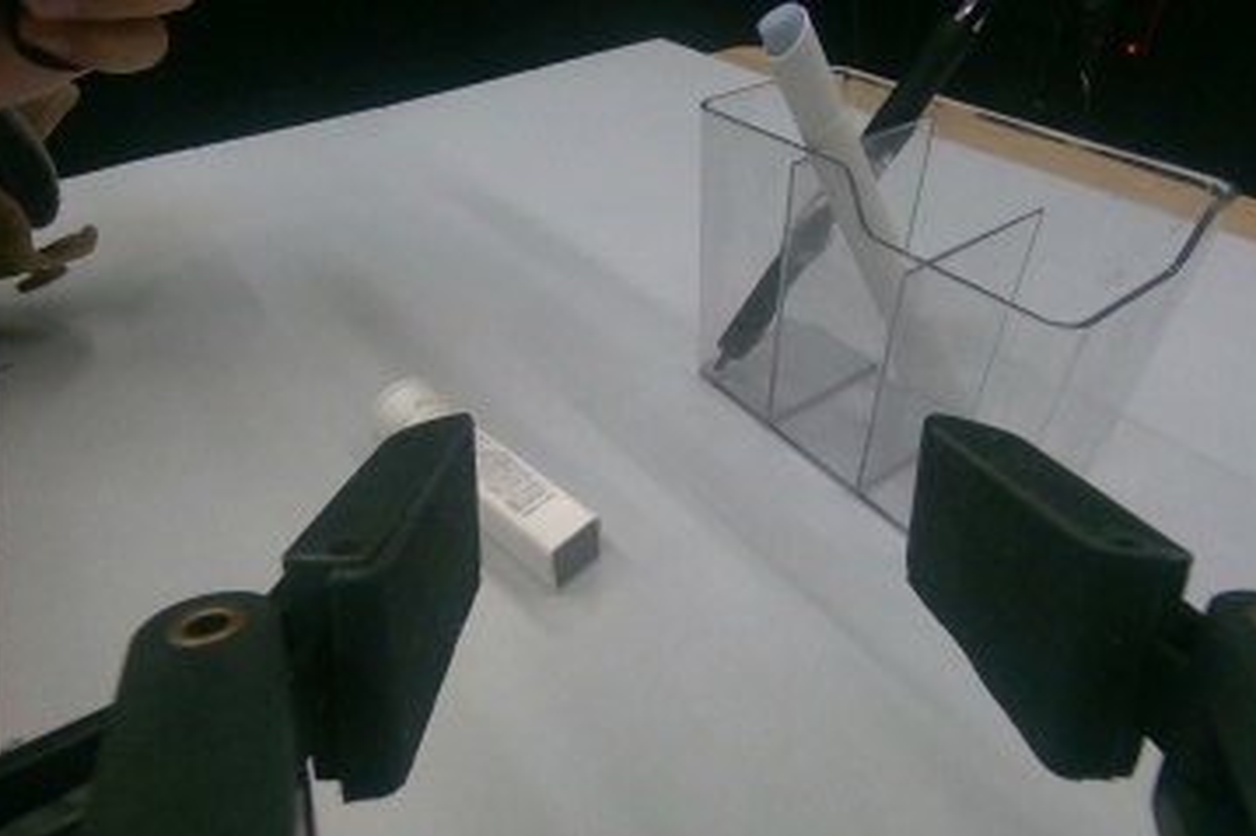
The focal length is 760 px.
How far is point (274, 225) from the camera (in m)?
0.405
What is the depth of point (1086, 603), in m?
0.069
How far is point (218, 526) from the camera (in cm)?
24.2
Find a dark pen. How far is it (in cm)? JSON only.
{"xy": [953, 36], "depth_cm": 21.3}
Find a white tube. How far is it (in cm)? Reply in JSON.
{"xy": [540, 522], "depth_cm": 21.1}
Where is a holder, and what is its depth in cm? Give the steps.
Pixel: (1044, 239)
Opposite edges: (705, 249), (1138, 377)
Apparent size = sqrt((1138 - 705)**2 + (377 - 249)**2) = 452 px
True size ~ 12.8 cm
Depth = focal length * true size / apparent size = 760 * 12.8 / 452 = 21.5 cm
